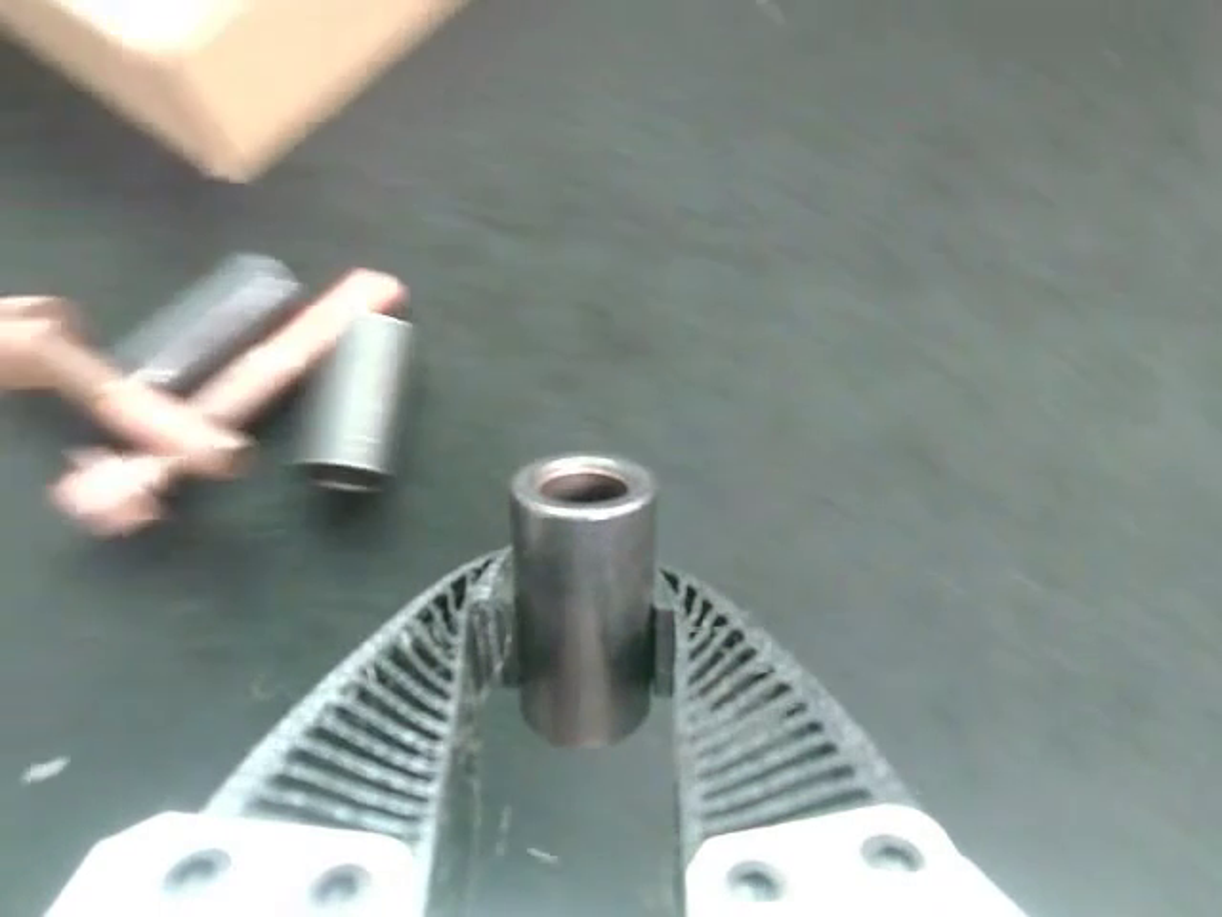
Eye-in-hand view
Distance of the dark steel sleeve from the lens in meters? 0.104 m.
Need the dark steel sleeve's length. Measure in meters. 0.039 m.
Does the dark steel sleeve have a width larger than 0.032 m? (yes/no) No.
